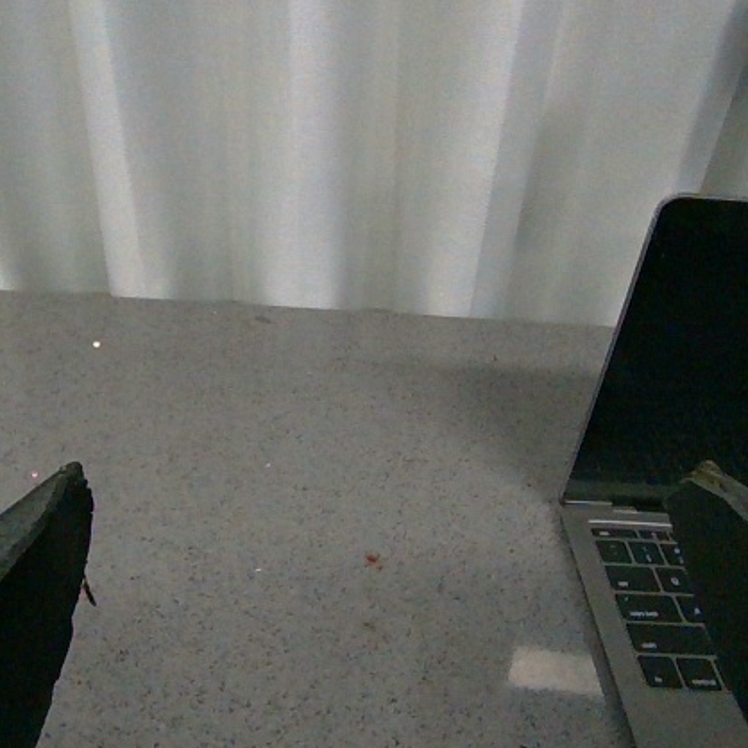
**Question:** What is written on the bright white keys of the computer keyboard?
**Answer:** The keys are black, not white.

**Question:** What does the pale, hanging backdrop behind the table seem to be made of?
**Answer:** Fabric

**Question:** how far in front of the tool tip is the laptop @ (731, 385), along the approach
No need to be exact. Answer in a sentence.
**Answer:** Ignoring sideways offset, the laptop @ (731, 385) is ahead of the fingertips along the gripper's pointing direction by 0.24 m.

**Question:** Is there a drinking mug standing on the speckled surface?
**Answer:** No, there is no drinking mug on the surface.

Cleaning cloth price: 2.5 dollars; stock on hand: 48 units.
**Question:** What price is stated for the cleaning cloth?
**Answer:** The stated price of the cleaning cloth is 2.5 dollars.

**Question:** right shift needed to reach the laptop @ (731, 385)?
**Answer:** yes

